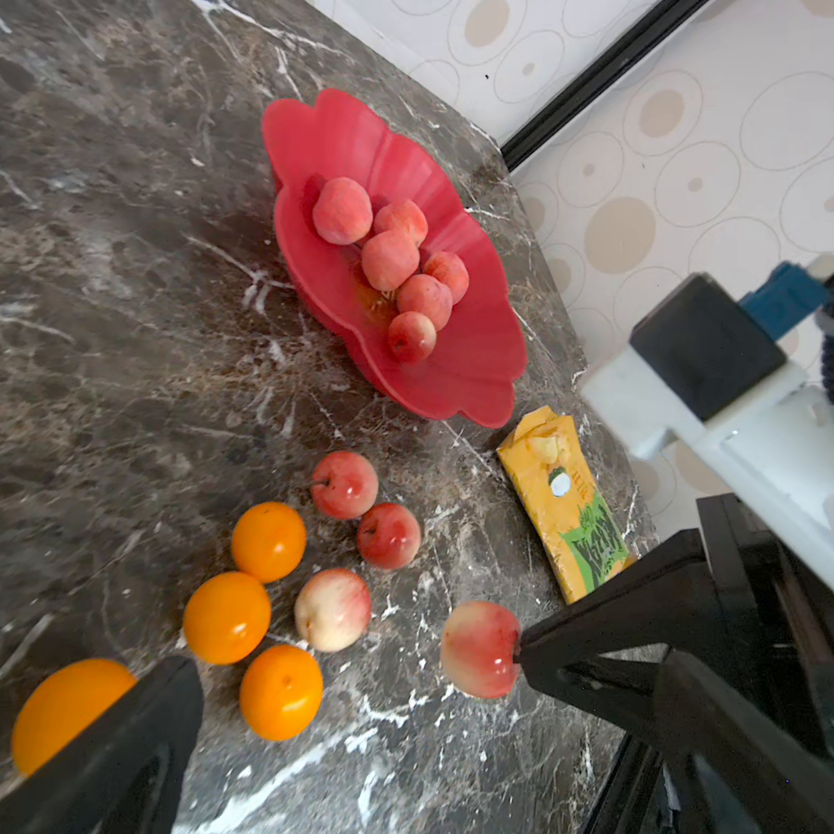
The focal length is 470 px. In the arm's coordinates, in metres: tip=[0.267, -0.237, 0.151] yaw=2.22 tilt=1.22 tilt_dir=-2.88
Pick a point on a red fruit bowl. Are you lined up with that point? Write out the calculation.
Red fruit bowl: pixel (313, 122)
Where the gripper would land if lowered straight down: (162, 713)
Offset right in the picture ≈ -0.016 m, after correcting for the viewing angle (in raw pixels, the point is right of the landing spot)
Offset up in the picture ≈ 0.317 m
Picture right, in the arm's axes = (cos(yaw), sin(yaw)) = (cos(2.22), sin(2.22)) = (-0.605, 0.797)
Picture up, in the arm's axes = (-sin(yaw), cos(yaw)) = (-0.797, -0.605)
Move = offset right · picture right + offset up · picture up = -0.016 · (-0.605, 0.797) + 0.317 · (-0.797, -0.605) = (-0.243, -0.205) m
New position = tip + move = (0.267, -0.237) + (-0.243, -0.205) = (0.024, -0.442) m
Distance to move = √((-0.243)² + (-0.205)²) = 0.318 m
Lined up (within 0.02 m)? 0.318 ≥ 0.02, so no
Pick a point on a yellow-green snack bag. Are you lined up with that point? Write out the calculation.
Yellow-green snack bag: pixel (566, 505)
Where the gripper would land if lowered straight down: (162, 713)
Offset right in the picture ≈ 0.298 m
Offset up in the picture ≈ 0.162 m
Picture right, in the arm's axes = (cos(yaw), sin(yaw)) = (cos(2.22), sin(2.22)) = (-0.605, 0.797)
Picture up, in the arm's axes = (-sin(yaw), cos(yaw)) = (-0.797, -0.605)
Move = offset right · picture right + offset up · picture up = 0.298 · (-0.605, 0.797) + 0.162 · (-0.797, -0.605) = (-0.309, 0.139) m
New position = tip + move = (0.267, -0.237) + (-0.309, 0.139) = (-0.042, -0.098) m
Distance to move = √((-0.309)² + 0.139²) = 0.339 m
Lined up (within 0.02 m)? 0.339 ≥ 0.02, so no
